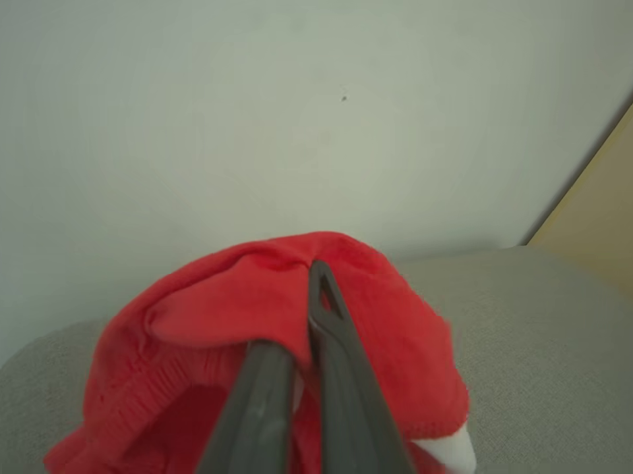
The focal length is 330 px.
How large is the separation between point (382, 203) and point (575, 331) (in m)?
0.300

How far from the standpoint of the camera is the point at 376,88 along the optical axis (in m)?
0.375

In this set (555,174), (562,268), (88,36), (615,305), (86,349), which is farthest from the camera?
(555,174)

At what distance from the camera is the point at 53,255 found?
0.336 meters

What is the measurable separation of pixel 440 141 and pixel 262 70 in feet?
0.870

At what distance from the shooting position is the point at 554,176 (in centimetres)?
59.8

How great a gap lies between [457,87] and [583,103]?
10.54 inches

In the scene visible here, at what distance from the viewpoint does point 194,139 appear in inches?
12.99

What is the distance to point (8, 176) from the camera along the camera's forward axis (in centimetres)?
28.0

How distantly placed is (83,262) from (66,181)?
10.0 centimetres

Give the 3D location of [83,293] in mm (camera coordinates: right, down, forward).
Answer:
(-280, 68, 378)

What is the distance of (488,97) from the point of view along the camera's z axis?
17.37 inches

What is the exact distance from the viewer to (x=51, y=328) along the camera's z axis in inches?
15.16

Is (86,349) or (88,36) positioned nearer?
(86,349)

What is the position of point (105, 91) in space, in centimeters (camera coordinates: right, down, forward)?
(-17.8, -12.4, 27.7)

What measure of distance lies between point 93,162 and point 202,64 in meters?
0.137

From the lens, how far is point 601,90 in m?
0.503

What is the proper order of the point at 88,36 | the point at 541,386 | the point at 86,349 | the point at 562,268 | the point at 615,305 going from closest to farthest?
the point at 86,349 < the point at 88,36 < the point at 541,386 < the point at 615,305 < the point at 562,268

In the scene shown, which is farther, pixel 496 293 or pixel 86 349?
pixel 496 293

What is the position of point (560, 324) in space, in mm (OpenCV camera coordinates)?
(307, 109, 384)

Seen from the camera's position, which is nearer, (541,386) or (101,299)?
(541,386)

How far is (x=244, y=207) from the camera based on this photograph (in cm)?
40.0

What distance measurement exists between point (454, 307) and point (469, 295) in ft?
0.138
